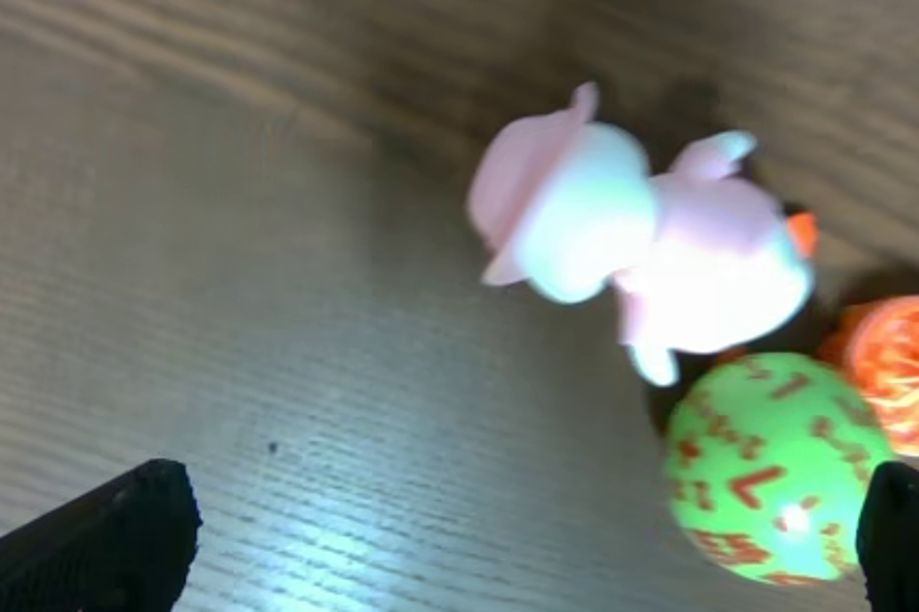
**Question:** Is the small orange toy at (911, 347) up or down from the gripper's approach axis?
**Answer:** Down

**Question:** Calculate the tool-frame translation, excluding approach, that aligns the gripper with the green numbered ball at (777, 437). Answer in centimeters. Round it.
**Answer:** Right: 7 cm, down: 5 cm

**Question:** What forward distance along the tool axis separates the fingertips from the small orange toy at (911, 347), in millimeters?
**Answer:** Approximately 117 mm

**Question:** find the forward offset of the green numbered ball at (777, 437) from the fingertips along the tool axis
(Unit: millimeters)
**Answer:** Approximately 74 mm

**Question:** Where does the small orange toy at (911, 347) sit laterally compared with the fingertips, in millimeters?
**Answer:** Right: 128 mm

